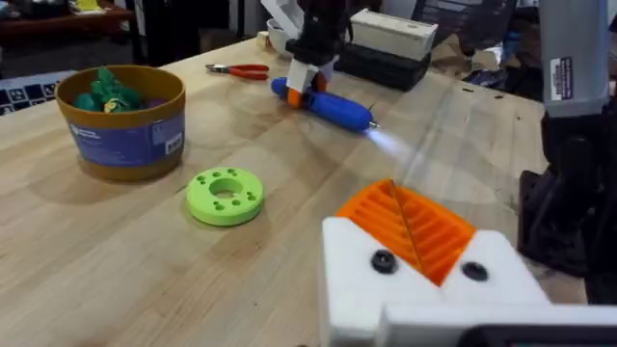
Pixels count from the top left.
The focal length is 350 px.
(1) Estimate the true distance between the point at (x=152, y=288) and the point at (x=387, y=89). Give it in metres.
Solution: Roughly 0.642 metres.
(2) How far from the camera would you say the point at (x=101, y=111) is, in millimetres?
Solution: I'd say 408 millimetres.
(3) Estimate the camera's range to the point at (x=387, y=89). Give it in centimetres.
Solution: 78.6 centimetres or so.
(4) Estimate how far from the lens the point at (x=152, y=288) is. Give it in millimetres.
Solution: 314 millimetres, roughly.
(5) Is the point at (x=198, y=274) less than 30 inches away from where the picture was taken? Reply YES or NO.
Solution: YES
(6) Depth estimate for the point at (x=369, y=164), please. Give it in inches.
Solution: Depth: 20.6 inches.
